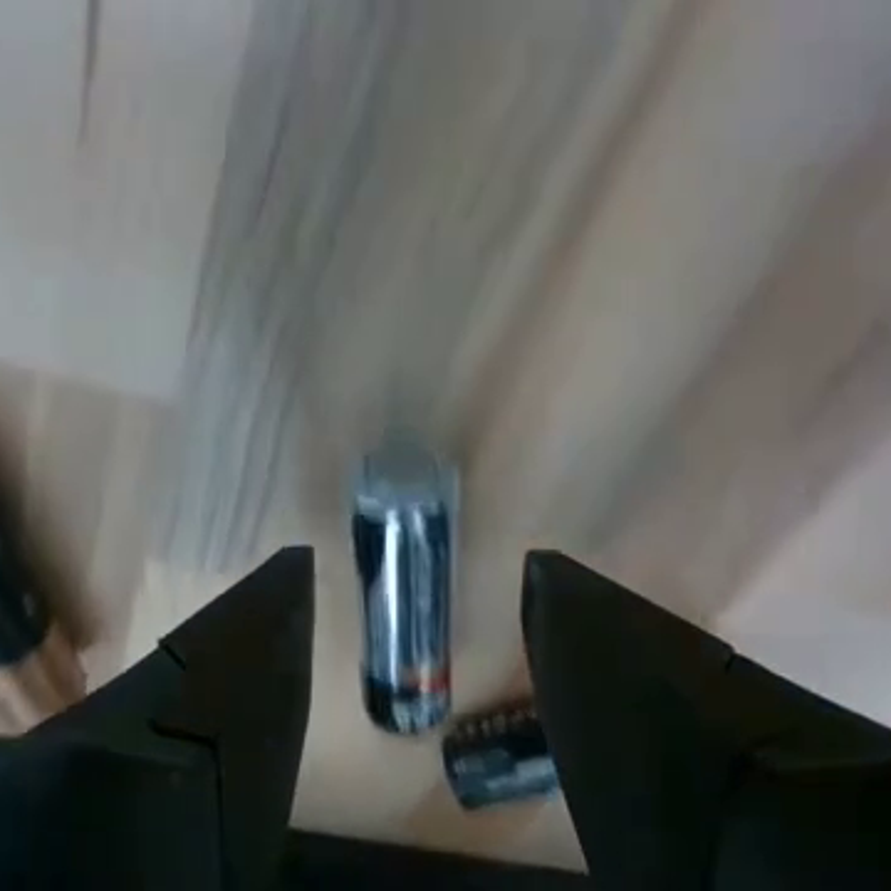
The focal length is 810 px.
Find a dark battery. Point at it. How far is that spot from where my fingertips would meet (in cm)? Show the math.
Where the fingertips would meet: pixel (425, 595), depth ≈ 11.0 cm
Dark battery: pixel (501, 770), depth ≈ 13.8 cm
Ahead = object depth − fingertip depth = 13.8 − 11.0 = 2.8 cm
Right of the fingertips ≈ 1.6 cm
Down from the fingertips ≈ 3.5 cm
Distance = √(ahead² + right² + down²) = √(2.8² + 1.6² + 3.5²) = 4.8 cm
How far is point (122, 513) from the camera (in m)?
0.114
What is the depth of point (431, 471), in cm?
10.3
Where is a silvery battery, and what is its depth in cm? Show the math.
Location: (407, 483)
Edges: (362, 584), (451, 587)
Size in pixels = √((451 − 362)² + (587 − 584)²) = 89 px
Actual size ≈ 1.2 cm
Depth = focal length × actual size / size in pixels = 810 × 1.2 / 89 = 10.9 cm
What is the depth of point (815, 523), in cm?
11.2
